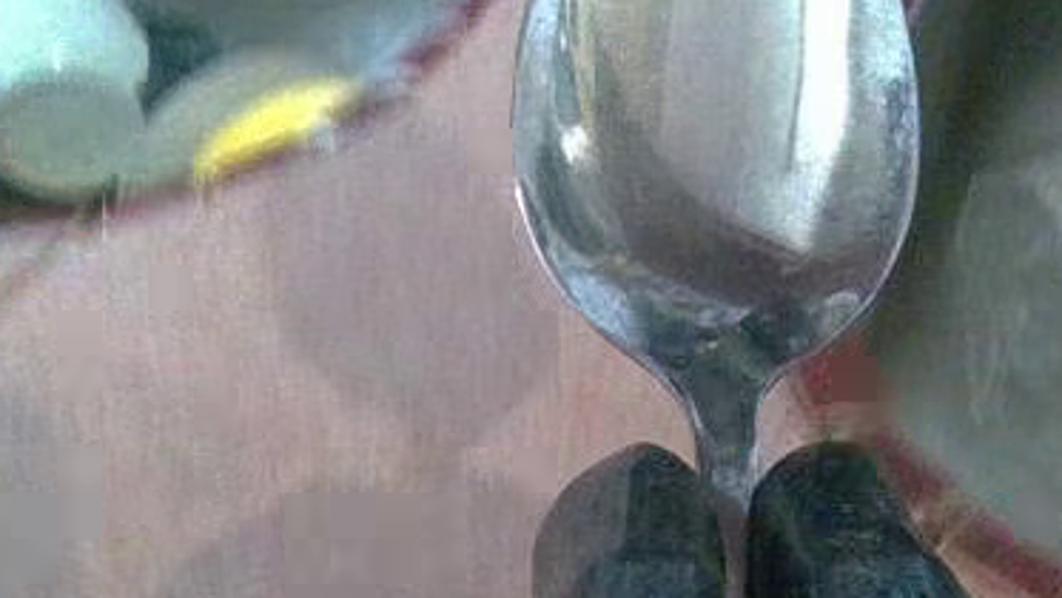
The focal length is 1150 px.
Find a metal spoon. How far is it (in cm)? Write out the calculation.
Pixel: (713, 64)
Endpoints: (513, 133), (918, 133)
Size in the image = 918 - 513 = 405 px
Actual size ≈ 4.1 cm
Depth = focal length · actual size / size in the image = 1150 · 4.1 / 405 = 11.6 cm
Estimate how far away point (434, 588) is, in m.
0.15
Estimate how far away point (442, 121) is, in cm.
20.8
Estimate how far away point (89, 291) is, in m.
0.18
